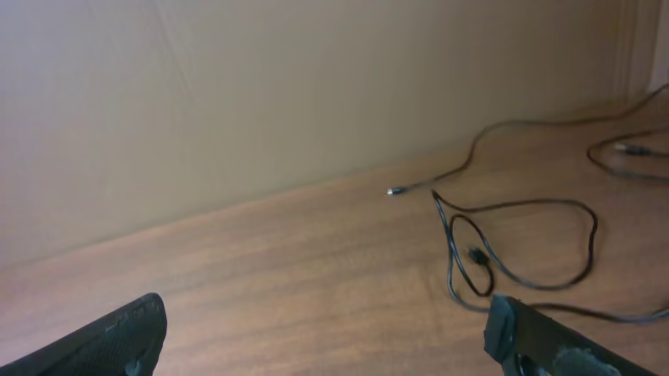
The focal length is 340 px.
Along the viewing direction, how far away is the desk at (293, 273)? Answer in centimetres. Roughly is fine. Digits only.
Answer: 42
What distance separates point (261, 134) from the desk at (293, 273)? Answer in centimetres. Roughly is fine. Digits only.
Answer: 28
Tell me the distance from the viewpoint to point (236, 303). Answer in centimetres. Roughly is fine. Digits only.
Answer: 40
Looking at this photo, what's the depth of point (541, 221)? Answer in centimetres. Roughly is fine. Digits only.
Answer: 37
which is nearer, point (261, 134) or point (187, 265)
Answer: point (187, 265)
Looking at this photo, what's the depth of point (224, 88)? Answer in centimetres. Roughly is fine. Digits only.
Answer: 57
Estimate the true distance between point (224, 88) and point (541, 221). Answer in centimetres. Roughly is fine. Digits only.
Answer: 50
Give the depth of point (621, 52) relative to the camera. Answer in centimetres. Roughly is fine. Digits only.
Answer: 55
